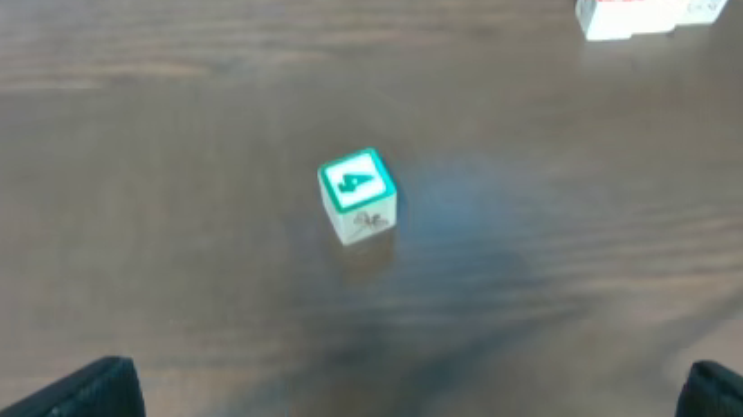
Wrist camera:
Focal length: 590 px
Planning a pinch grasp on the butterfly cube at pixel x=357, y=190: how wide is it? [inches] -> Approx. 1.3 inches.
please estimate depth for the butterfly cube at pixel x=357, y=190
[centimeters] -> Approx. 27.2 centimeters.
